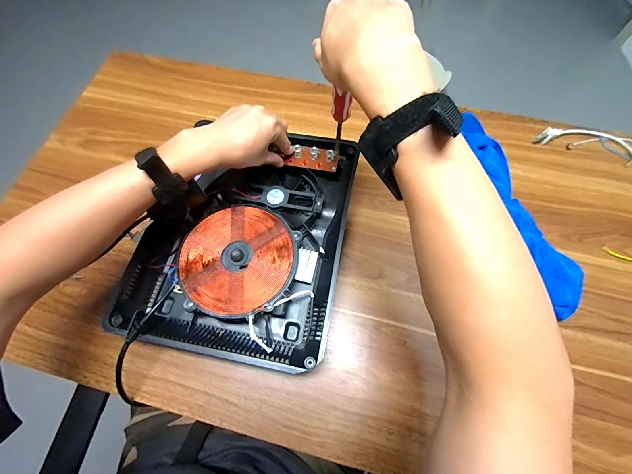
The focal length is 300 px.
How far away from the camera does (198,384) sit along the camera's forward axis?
0.392 metres

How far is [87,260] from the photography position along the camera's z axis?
31.8 centimetres

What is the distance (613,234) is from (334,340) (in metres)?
0.457

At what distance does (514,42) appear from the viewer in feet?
6.792

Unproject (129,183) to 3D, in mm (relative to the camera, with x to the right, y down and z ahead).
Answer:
(-194, -56, 311)

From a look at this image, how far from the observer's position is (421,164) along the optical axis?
197mm

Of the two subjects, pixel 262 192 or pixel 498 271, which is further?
pixel 262 192

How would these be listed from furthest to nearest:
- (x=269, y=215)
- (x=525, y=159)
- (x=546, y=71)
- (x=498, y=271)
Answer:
(x=546, y=71), (x=525, y=159), (x=269, y=215), (x=498, y=271)

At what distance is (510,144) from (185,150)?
53.1cm

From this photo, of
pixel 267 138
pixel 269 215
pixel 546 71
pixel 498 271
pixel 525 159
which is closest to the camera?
pixel 498 271

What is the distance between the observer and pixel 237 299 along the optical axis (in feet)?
1.238

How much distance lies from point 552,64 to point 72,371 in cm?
291.1

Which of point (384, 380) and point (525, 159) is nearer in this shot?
point (384, 380)

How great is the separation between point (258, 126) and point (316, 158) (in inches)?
4.62

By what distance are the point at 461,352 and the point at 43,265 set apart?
0.363 meters

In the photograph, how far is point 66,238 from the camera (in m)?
0.287

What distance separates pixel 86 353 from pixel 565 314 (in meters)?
0.649

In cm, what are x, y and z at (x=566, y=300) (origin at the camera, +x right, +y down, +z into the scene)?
(33.6, 8.6, 40.2)

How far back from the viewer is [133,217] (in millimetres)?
330

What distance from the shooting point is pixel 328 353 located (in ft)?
1.325

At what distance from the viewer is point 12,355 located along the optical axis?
416 mm

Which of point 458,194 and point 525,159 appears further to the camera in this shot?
point 525,159

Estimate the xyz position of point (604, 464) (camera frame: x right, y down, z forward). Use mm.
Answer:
(334, 263, 347)
